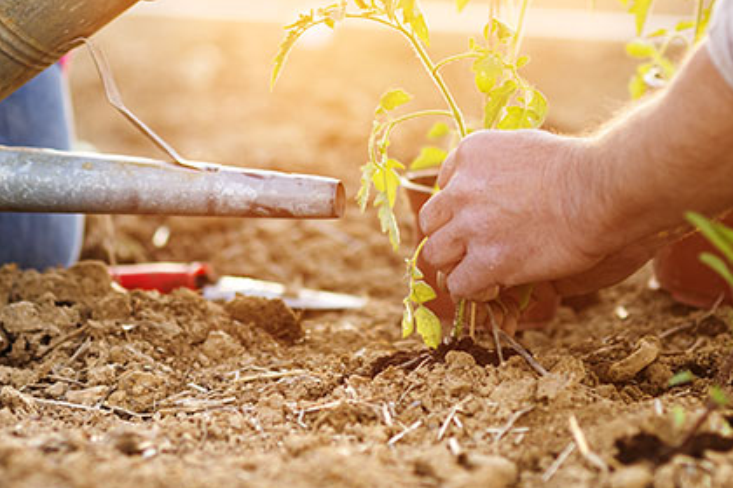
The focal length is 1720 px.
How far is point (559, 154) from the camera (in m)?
0.948
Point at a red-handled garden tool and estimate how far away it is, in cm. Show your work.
Pixel: (226, 286)
Edges: (109, 269), (363, 304)
Size in pixels = sqrt((363 - 109)**2 + (304 - 269)**2) = 256 px
Real size ~ 19.5 cm
Distance from the camera = focal length * real size / size in pixels = 1720 * 19.5 / 256 = 131.0 cm
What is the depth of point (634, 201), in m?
0.907
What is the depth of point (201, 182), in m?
1.067
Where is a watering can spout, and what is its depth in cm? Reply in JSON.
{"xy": [91, 183], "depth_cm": 106.5}
